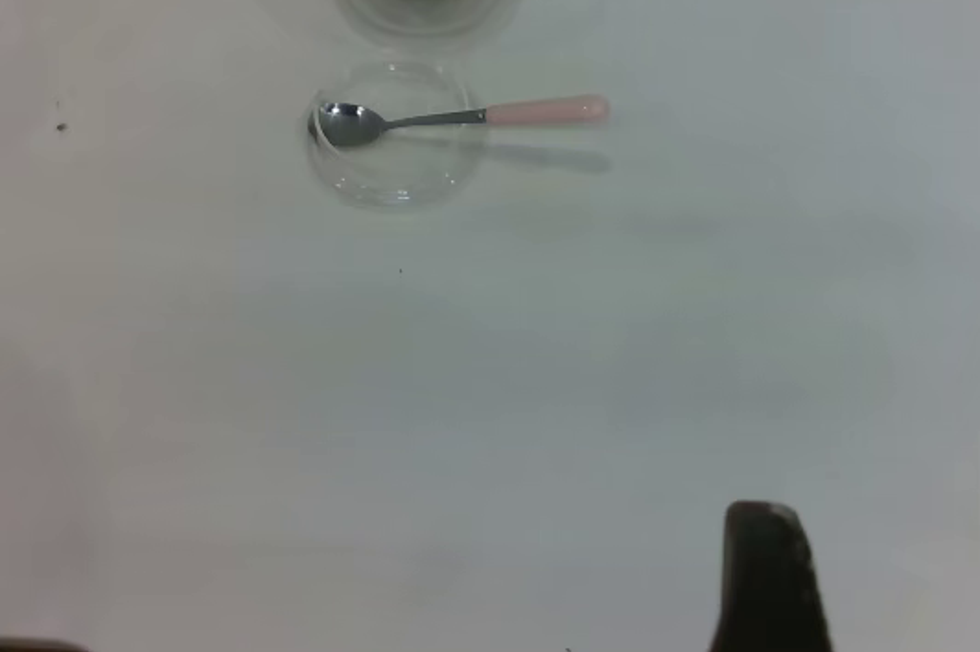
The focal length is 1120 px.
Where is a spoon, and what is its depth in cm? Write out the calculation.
Position in the image: (350, 126)
Opposite edges: (319, 124), (605, 118)
Apparent size = √((605 − 319)² + (124 − 118)²) = 286 px
True size ≈ 13.9 cm
Depth = focal length × true size ÷ apparent size = 1120 × 13.9 ÷ 286 = 54.4 cm
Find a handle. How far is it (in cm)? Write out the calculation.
Position in the image: (575, 109)
Opposite edges: (486, 119), (609, 106)
Apparent size = √((609 − 486)² + (119 − 106)²) = 124 px
True size ≈ 6.1 cm
Depth = focal length × true size ÷ apparent size = 1120 × 6.1 ÷ 124 = 55.1 cm
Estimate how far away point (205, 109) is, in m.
0.548
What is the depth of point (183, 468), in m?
0.463
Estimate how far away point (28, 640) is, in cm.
42.8
